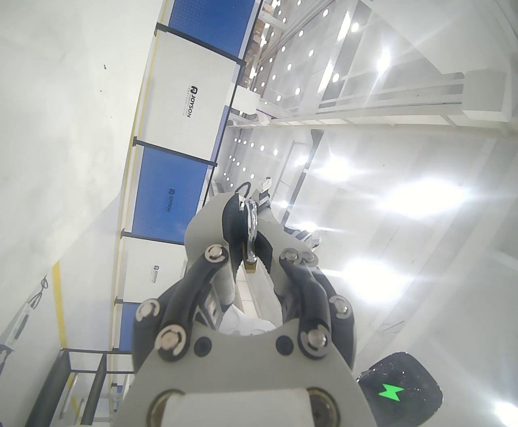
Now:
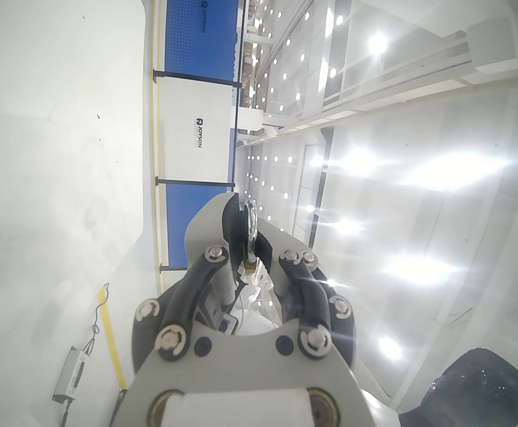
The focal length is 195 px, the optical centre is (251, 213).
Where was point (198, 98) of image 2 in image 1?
[198, 65]
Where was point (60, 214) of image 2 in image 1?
[53, 161]
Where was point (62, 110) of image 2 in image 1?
[75, 54]
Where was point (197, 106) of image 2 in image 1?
[194, 73]
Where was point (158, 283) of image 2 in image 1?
[117, 248]
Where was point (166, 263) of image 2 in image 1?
[129, 230]
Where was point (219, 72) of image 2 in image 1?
[225, 44]
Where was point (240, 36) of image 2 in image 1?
[256, 12]
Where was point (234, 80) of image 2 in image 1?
[239, 56]
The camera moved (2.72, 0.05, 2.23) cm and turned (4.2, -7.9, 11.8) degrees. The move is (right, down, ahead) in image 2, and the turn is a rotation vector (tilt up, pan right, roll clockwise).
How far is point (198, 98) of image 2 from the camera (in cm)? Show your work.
Same point in image 1: (198, 65)
Lens distortion: too large to triangulate
Estimated depth ≈ 276.3 cm
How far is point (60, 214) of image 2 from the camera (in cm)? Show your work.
Same point in image 1: (53, 161)
Lens distortion: too large to triangulate
Estimated depth ≈ 23.9 cm
